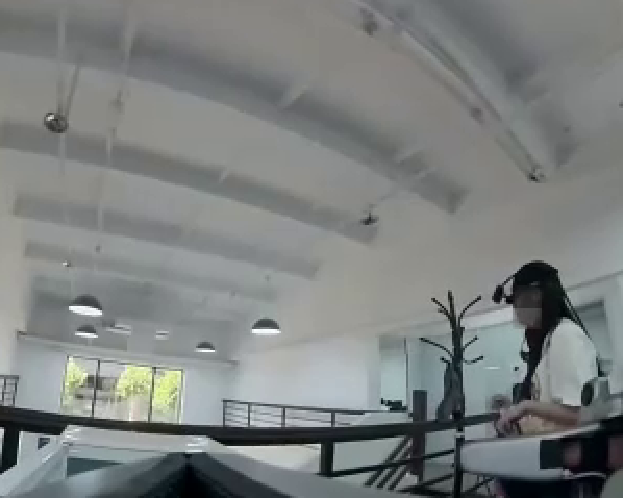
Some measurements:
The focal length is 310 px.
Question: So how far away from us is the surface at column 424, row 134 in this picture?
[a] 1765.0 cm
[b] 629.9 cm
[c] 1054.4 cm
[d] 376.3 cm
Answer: d

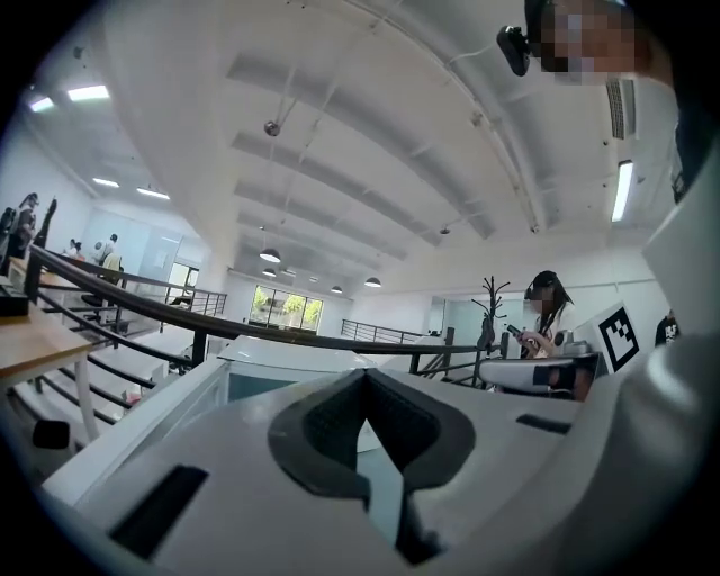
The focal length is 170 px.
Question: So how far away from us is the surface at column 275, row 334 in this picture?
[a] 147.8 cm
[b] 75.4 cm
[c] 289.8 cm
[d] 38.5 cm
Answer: b

